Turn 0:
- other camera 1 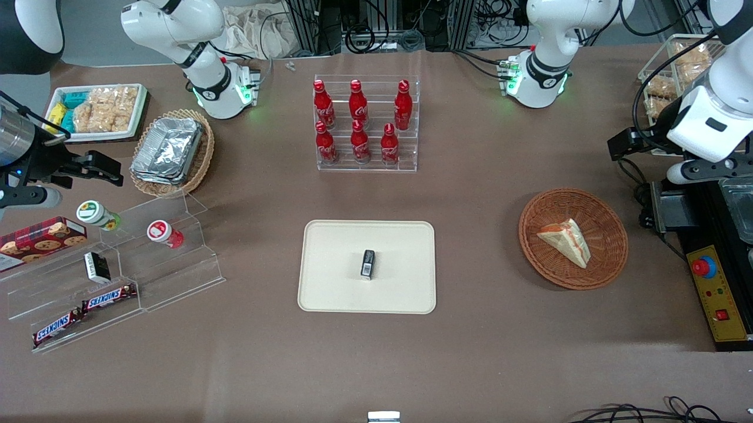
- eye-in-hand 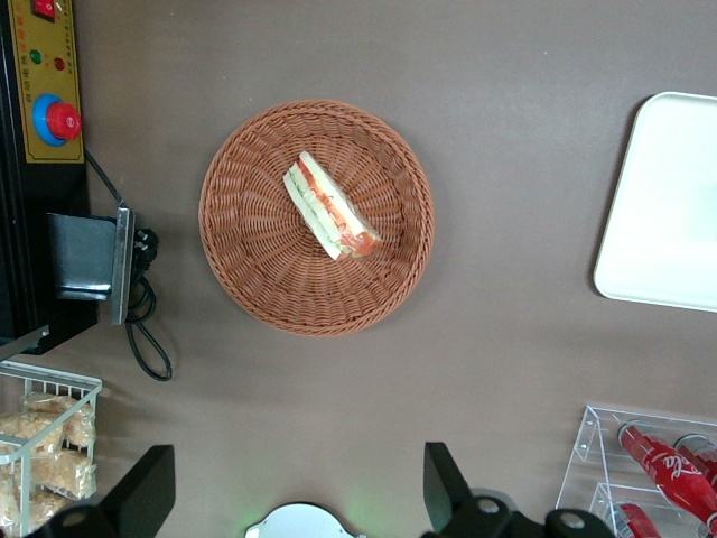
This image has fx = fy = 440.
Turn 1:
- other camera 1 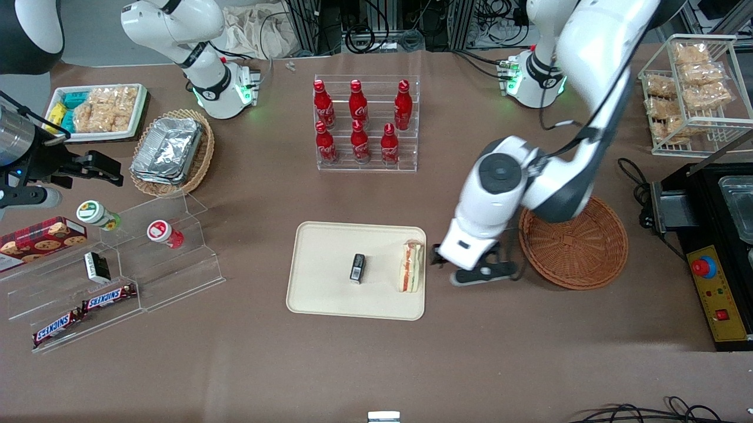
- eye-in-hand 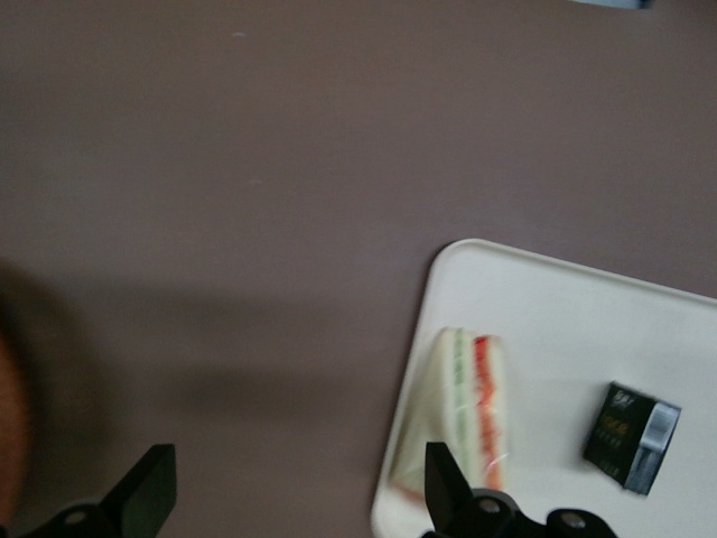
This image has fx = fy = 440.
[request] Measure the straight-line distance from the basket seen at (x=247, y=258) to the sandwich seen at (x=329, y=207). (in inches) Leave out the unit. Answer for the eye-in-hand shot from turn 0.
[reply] 6.7
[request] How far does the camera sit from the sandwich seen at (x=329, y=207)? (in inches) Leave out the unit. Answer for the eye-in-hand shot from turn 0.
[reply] 18.9
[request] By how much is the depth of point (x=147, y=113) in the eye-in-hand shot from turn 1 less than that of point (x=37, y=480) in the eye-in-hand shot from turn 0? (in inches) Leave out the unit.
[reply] 11.6
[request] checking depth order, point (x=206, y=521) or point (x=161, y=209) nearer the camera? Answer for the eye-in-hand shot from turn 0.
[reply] point (x=161, y=209)
